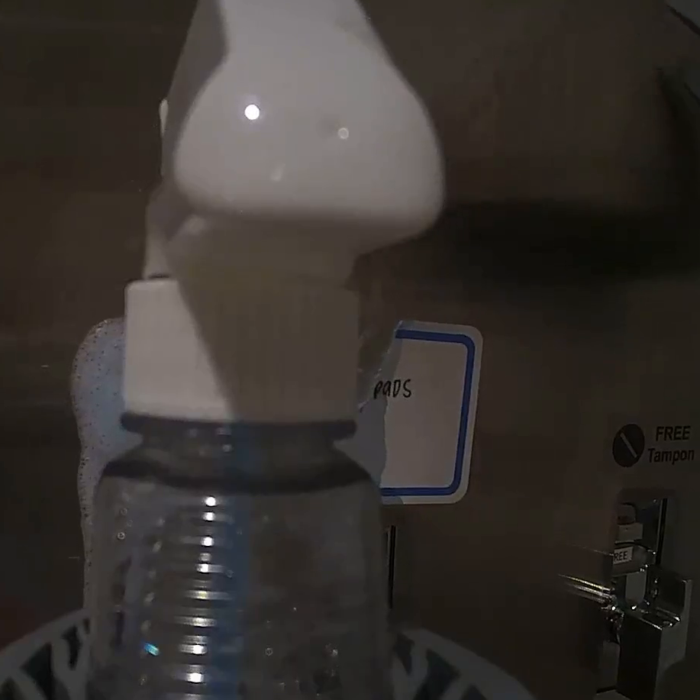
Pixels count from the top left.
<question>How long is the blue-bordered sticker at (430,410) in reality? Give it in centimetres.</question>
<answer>I'd put the blue-bordered sticker at (430,410) at 5.9 cm.</answer>
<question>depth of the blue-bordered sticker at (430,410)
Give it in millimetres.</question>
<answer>The camera is 239 mm from the blue-bordered sticker at (430,410).</answer>
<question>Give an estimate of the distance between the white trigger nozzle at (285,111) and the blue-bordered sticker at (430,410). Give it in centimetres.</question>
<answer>They're about 17.1 cm apart.</answer>
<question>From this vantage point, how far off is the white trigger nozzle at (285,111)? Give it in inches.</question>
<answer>The white trigger nozzle at (285,111) sits about 3.2 in away.</answer>
